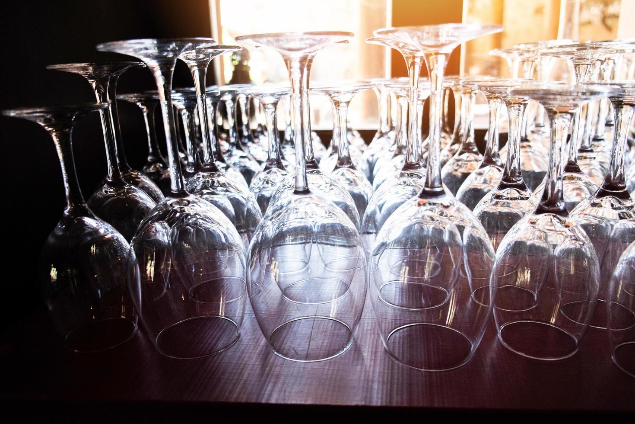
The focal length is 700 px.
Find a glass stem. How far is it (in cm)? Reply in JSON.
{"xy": [434, 124], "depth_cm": 38.0}
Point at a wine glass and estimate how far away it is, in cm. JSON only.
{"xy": [432, 239], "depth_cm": 40.9}
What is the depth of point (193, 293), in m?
0.475
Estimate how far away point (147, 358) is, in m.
0.407
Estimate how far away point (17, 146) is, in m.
0.474
